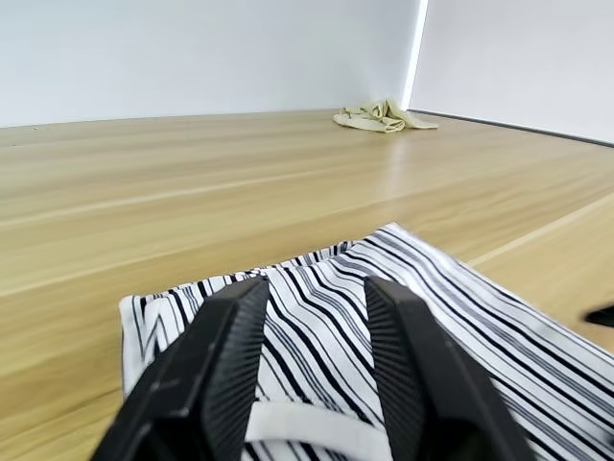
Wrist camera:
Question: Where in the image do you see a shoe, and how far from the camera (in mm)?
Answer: Can't see any shoe

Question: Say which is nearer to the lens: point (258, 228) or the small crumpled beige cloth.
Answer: point (258, 228)

